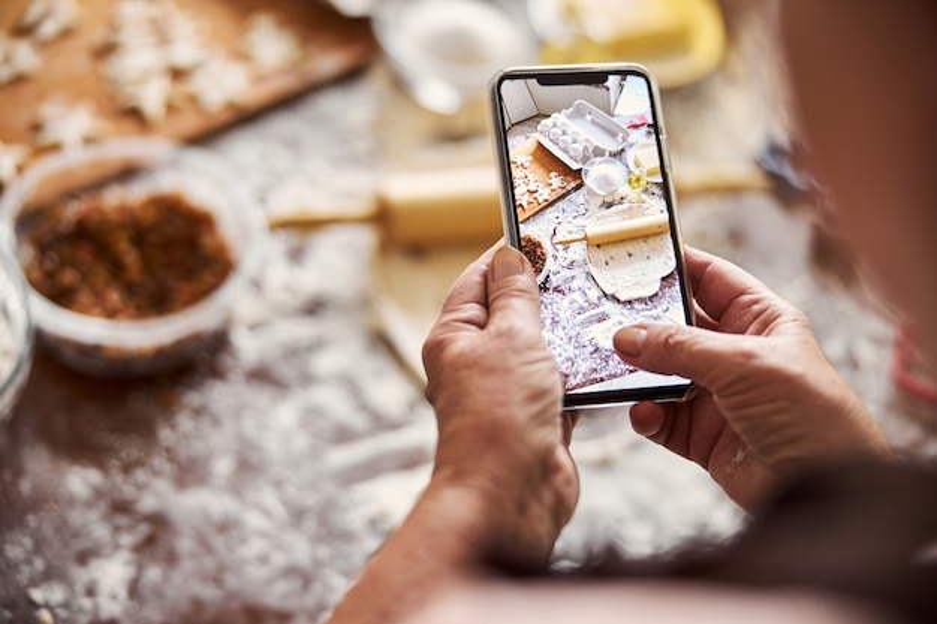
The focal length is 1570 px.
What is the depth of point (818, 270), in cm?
92.1
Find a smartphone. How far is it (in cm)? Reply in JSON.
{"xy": [593, 217], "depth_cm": 66.0}
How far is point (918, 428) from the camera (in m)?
0.870
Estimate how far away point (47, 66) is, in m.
0.898
